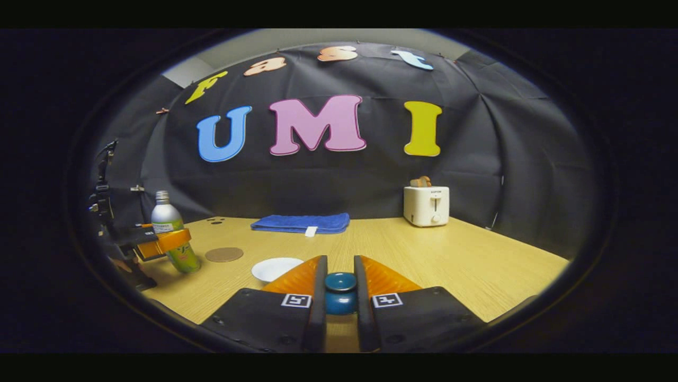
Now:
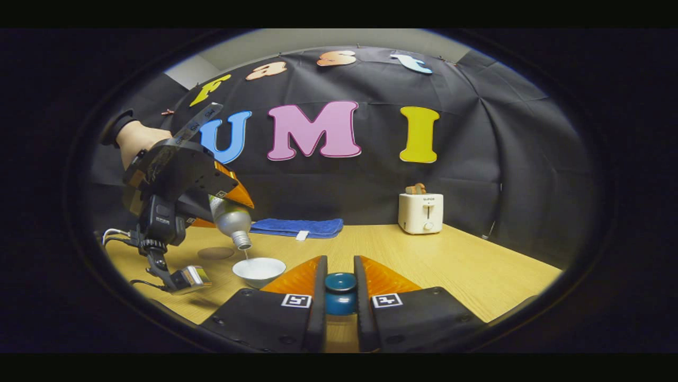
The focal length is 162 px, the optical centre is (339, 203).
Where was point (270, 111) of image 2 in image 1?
[271, 106]
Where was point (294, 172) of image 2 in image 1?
[298, 166]
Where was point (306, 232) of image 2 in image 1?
[315, 228]
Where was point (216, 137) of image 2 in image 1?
[215, 133]
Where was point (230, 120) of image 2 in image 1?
[229, 116]
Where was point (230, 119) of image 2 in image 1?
[228, 114]
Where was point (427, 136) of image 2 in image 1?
[430, 130]
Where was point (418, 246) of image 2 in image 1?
[426, 238]
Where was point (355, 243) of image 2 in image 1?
[363, 238]
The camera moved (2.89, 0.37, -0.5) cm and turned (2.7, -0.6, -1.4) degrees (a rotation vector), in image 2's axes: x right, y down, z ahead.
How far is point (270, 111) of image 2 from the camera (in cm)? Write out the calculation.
In image 1: (271, 106)
Lens distortion: too large to triangulate
Depth ≈ 50.6 cm
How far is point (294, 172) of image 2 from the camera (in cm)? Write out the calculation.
In image 1: (298, 166)
Lens distortion: too large to triangulate
Depth ≈ 59.5 cm
